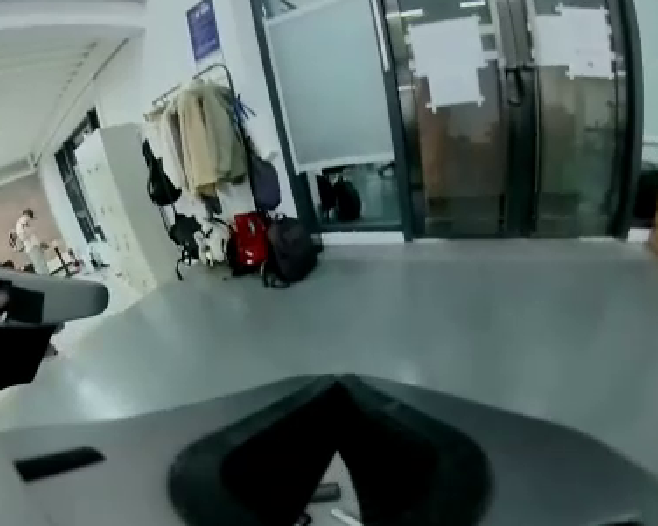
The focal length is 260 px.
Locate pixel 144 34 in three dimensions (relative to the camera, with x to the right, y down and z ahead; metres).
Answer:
(-1.706, -2.038, 1.612)

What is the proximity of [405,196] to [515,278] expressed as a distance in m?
0.93

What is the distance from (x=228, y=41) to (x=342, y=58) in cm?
83.2

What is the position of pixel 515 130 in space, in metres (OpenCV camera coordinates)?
(1.211, -0.855, 1.362)

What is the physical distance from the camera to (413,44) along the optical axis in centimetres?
133.5

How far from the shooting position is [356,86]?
5.401 feet

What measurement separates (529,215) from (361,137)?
1.37 m

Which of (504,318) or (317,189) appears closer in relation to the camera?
(504,318)

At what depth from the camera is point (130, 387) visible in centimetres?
112.0

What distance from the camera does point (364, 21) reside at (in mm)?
1377

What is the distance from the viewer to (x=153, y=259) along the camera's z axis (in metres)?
2.47

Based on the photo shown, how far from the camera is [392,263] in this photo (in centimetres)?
177.2

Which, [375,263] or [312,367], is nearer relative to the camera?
[312,367]

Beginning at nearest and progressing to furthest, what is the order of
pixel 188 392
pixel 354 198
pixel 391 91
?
pixel 188 392
pixel 391 91
pixel 354 198

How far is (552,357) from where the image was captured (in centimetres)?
83.8

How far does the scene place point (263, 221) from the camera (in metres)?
1.82

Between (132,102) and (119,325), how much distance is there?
2151mm

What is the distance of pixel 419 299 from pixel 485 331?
15.44 inches

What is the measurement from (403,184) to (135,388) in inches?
80.81

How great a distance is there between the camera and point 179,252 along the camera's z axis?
2.72m

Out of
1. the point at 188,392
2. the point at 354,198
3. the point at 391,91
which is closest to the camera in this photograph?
the point at 188,392

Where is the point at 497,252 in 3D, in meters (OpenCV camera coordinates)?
(1.143, -0.060, 1.593)

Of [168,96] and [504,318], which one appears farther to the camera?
[168,96]
